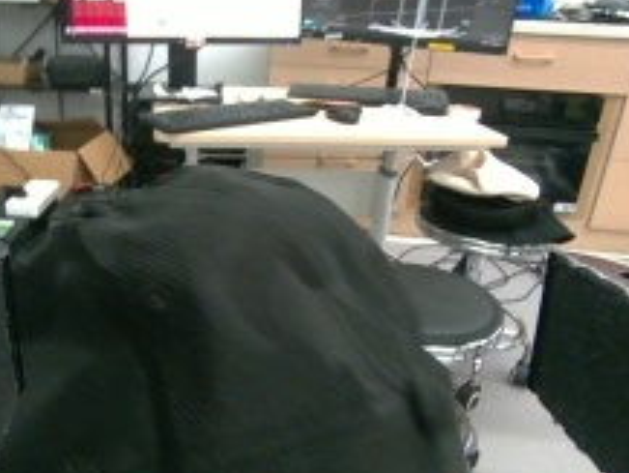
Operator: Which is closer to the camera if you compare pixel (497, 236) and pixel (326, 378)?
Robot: pixel (326, 378)
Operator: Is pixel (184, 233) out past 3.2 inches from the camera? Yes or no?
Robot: yes
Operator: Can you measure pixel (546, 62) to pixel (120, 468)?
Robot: 100.6 inches
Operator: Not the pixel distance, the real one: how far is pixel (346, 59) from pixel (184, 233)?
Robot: 92.8 inches
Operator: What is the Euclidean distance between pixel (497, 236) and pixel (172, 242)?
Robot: 55.9 inches
